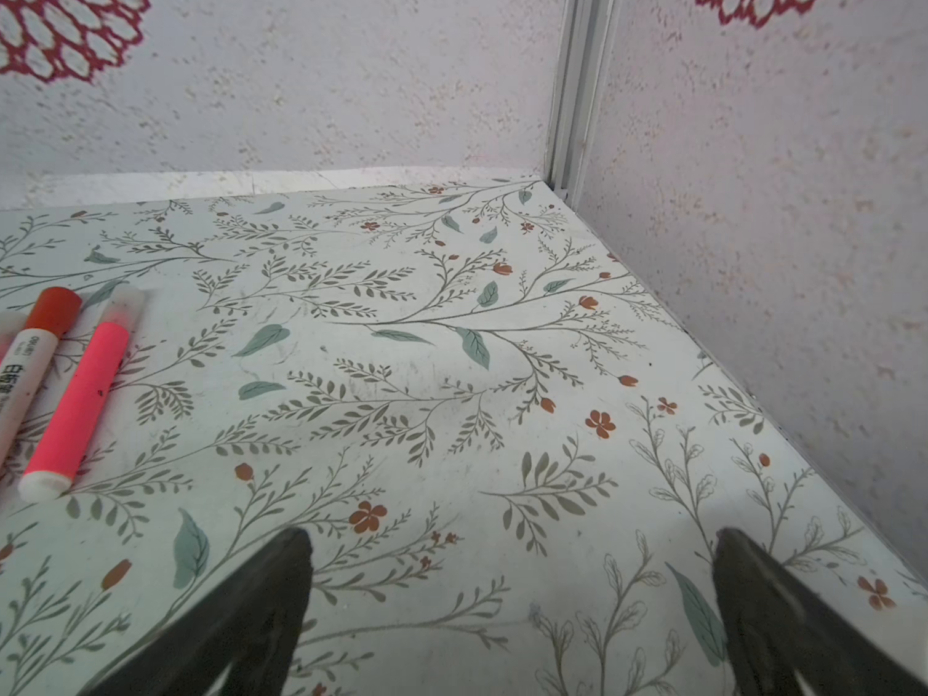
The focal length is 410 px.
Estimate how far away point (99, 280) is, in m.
0.28
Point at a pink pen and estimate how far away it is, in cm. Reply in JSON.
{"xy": [79, 397], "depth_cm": 19.8}
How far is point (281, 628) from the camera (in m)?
0.08
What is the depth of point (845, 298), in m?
0.26
